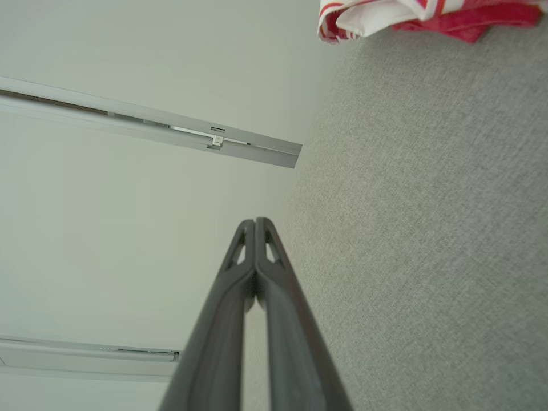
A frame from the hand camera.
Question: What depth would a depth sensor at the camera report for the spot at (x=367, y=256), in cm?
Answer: 22.7 cm.

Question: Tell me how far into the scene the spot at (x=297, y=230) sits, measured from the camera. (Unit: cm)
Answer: 36.8 cm.

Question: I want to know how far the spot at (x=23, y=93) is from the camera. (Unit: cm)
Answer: 58.3 cm.

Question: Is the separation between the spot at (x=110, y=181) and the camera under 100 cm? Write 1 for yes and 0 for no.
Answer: 1

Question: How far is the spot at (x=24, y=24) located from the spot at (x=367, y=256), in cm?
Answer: 77.1 cm.

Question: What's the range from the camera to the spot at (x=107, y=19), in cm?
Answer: 53.4 cm.

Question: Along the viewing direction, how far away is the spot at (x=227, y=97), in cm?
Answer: 65.6 cm.

